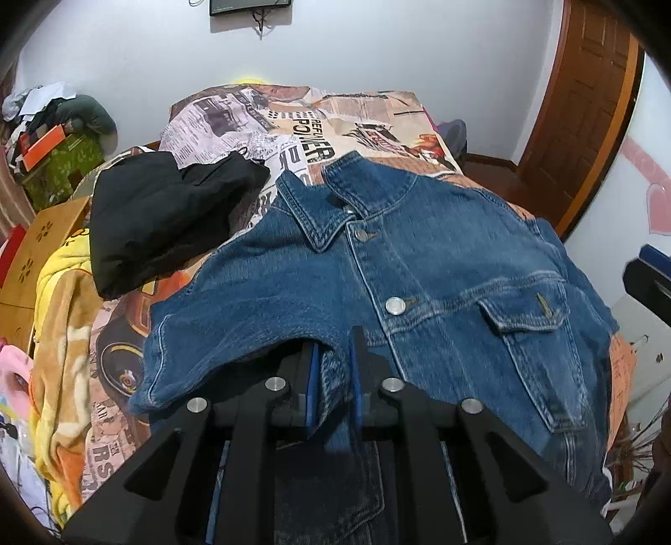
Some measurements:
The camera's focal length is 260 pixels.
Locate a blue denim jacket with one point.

440,268

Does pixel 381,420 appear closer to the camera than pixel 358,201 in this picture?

yes

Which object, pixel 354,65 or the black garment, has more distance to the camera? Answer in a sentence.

The more distant is pixel 354,65.

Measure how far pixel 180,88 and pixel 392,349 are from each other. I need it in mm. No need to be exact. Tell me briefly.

~1538 millimeters

